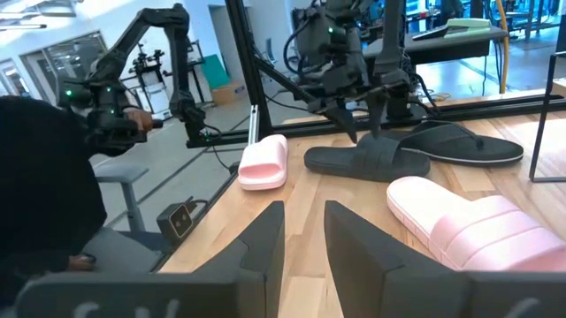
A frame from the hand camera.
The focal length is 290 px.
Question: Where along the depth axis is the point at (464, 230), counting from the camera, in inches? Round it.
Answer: 11

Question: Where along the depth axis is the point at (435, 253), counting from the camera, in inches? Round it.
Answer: 13

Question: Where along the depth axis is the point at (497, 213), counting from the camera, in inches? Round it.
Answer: 11

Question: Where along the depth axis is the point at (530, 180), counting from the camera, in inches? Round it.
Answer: 16

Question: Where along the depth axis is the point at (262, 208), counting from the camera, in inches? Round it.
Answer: 20

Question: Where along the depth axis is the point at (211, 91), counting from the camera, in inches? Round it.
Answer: 205

